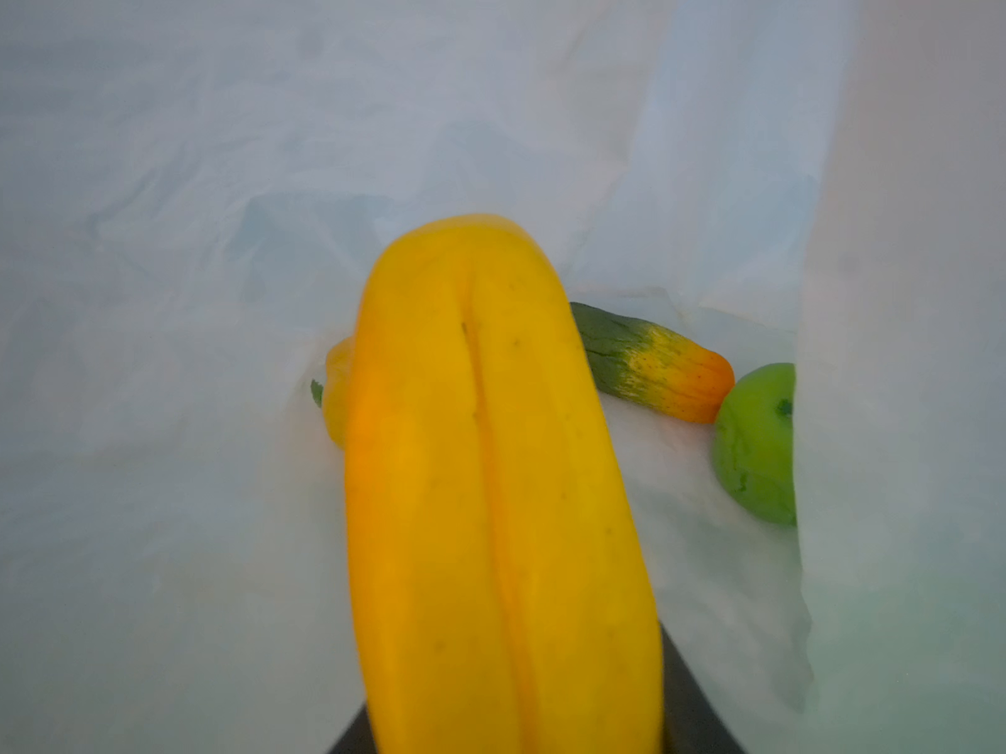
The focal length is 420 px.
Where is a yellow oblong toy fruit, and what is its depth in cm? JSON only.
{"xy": [506, 629], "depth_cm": 6.1}
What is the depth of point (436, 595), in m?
0.060
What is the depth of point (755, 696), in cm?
18.8
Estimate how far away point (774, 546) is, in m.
0.226
